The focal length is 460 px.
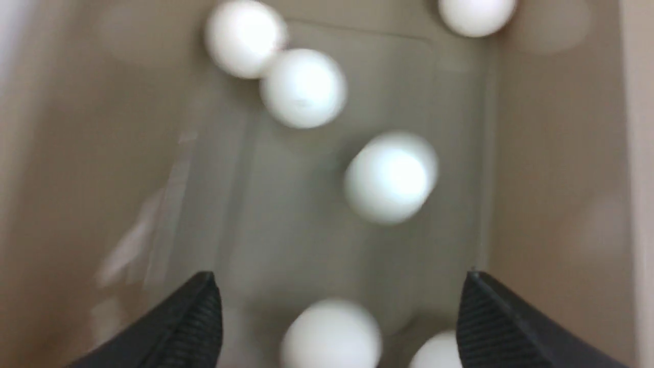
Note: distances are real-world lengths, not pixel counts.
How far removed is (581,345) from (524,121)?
0.163 metres

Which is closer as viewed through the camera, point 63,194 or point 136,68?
point 63,194

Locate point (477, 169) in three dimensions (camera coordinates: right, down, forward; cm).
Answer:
(8.0, -1.1, 24.9)

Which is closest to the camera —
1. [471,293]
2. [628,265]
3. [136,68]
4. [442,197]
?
[471,293]

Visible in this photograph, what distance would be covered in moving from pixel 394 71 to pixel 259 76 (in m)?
0.081

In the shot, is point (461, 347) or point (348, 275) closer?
point (461, 347)

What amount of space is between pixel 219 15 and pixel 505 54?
0.157 m

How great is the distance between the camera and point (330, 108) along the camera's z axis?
240mm

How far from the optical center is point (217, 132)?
0.863ft

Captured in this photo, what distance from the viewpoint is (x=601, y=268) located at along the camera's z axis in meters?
0.156

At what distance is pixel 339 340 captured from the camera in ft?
0.621

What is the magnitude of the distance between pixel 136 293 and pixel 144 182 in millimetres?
54

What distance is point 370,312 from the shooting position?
22.7cm

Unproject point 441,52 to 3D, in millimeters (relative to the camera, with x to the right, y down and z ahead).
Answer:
(67, -82, 277)

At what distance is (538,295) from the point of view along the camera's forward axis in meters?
0.186

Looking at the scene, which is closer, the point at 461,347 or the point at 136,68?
the point at 461,347

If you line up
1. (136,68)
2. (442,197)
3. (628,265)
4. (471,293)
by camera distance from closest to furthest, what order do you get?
(471,293) < (628,265) < (136,68) < (442,197)

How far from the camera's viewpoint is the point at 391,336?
22.4 cm

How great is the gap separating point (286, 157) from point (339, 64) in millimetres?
66

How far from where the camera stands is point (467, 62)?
0.273 m

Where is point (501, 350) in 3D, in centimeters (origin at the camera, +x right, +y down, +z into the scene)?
(3.5, 3.2, 9.3)

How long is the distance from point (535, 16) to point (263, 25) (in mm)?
138

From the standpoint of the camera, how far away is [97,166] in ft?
0.617
